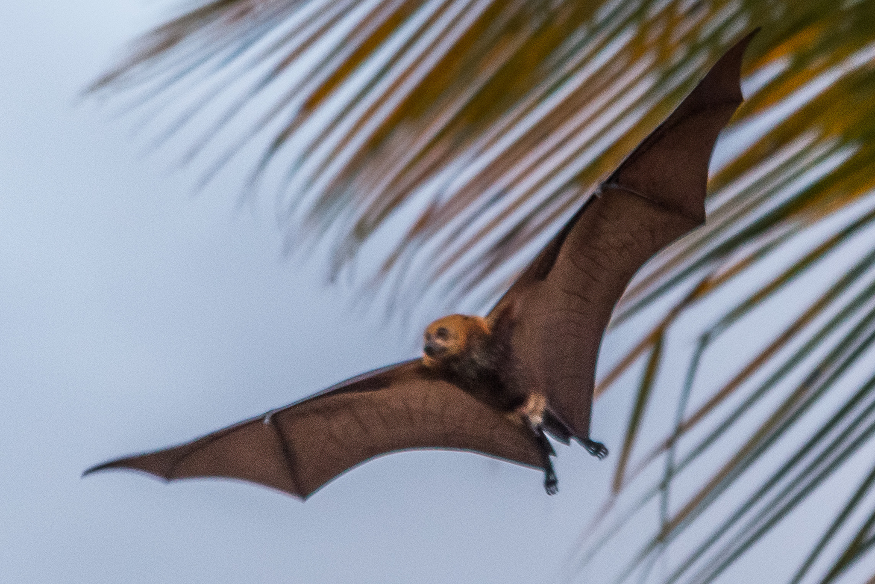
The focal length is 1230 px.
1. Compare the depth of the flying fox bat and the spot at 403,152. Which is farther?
The flying fox bat.
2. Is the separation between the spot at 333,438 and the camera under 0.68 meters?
No.
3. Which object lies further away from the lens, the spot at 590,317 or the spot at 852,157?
The spot at 590,317.
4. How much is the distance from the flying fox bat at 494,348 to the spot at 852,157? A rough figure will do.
Approx. 0.6 meters.
